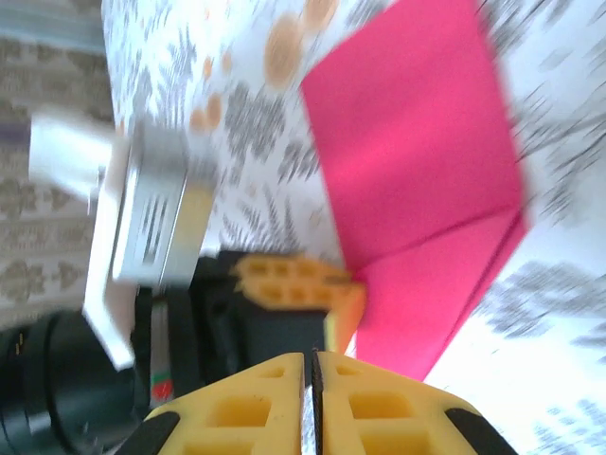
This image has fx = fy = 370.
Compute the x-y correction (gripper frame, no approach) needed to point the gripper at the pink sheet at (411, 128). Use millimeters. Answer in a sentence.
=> To center the pink sheet at (411, 128) on the tool axis, the gripper moves 44 millimeters right and 44 millimeters up.
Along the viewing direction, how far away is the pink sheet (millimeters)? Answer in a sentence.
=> Measured from the camera, the pink sheet is 155 millimeters away.
